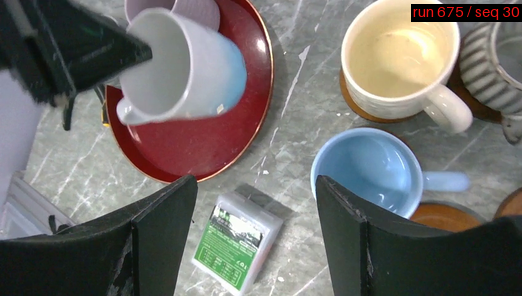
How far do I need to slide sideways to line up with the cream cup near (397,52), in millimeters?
Right: 148 mm
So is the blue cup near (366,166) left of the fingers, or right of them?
Right
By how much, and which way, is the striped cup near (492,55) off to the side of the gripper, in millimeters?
Right: 182 mm
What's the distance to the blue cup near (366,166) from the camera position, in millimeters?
306 mm
